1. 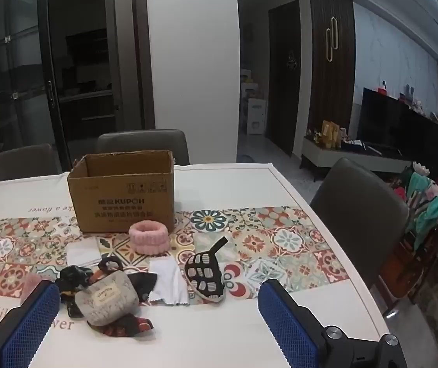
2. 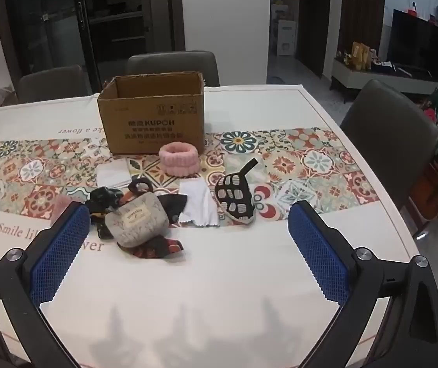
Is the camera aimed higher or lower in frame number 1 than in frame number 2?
higher

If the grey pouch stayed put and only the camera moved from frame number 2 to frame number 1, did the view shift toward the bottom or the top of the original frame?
the top

